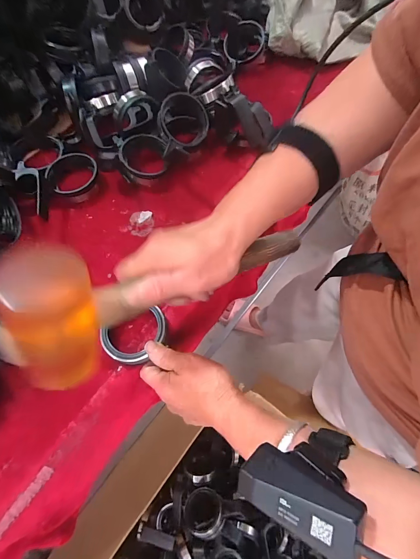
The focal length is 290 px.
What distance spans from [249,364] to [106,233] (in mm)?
780

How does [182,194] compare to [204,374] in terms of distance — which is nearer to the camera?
[204,374]

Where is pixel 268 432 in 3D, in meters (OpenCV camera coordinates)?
(0.047, 0.124, 0.232)

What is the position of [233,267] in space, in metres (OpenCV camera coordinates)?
(0.019, -0.009, 0.232)

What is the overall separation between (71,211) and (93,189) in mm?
44

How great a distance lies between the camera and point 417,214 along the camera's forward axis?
17.0 cm

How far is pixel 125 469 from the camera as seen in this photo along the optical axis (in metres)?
0.665

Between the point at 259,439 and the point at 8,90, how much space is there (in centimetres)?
57.1

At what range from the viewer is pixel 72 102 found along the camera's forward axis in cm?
42.1

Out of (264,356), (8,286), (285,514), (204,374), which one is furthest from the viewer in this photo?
(264,356)

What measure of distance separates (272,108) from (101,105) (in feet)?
1.037

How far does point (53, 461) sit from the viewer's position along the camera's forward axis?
27.8cm

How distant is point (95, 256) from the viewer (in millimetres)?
369

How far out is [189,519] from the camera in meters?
0.548

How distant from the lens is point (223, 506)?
0.552 m

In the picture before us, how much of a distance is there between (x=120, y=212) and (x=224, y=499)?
566 mm

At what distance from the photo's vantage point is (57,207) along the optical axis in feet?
1.272

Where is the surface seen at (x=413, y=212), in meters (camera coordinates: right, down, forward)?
(0.123, -0.040, 0.174)

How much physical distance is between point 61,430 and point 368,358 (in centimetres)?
30.7

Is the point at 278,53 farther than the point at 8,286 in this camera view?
Yes

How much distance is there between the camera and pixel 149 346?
29.9cm

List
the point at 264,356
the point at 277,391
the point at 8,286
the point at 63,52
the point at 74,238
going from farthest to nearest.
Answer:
the point at 264,356, the point at 277,391, the point at 63,52, the point at 74,238, the point at 8,286

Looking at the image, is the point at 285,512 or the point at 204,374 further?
the point at 204,374
